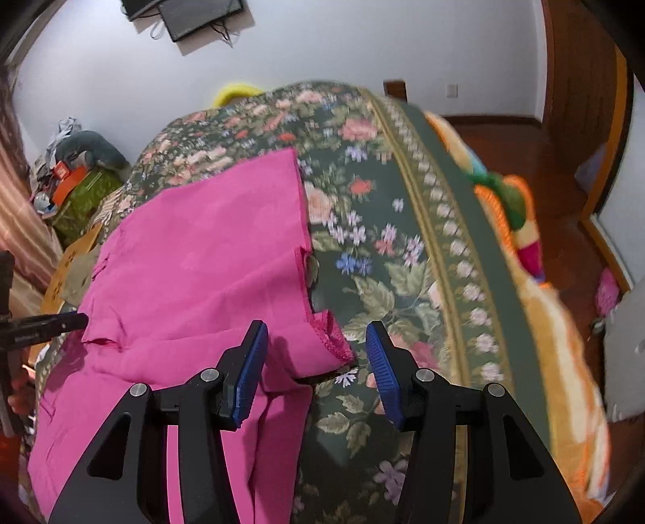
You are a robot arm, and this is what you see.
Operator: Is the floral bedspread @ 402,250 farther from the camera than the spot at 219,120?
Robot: no
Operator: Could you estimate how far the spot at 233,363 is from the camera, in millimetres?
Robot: 82mm.
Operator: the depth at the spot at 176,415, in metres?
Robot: Roughly 0.060m from the viewpoint.
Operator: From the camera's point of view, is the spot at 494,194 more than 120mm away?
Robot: yes
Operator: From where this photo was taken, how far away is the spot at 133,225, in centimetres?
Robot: 24.9cm, roughly.
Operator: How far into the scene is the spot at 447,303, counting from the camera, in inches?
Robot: I'd estimate 5.9in.
